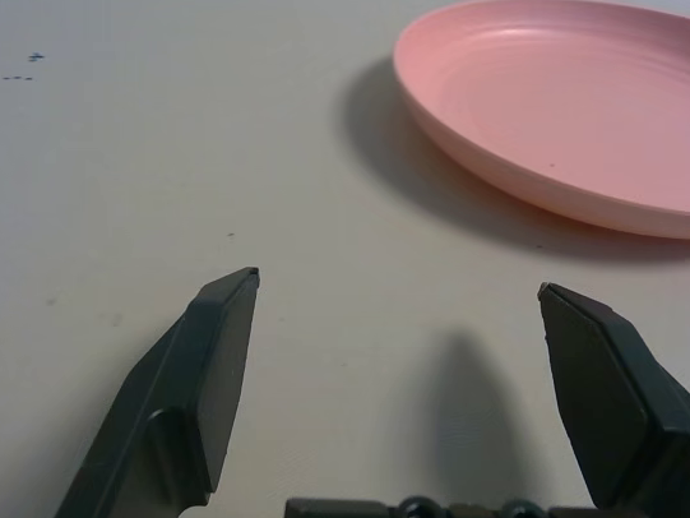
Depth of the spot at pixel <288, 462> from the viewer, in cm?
12.8 cm.

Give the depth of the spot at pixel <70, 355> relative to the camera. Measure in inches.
6.0 in.

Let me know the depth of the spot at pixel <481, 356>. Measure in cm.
15.2 cm.

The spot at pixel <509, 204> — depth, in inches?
8.0 in.

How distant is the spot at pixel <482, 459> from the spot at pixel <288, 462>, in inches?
2.0 in.

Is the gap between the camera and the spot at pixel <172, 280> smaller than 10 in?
Yes.

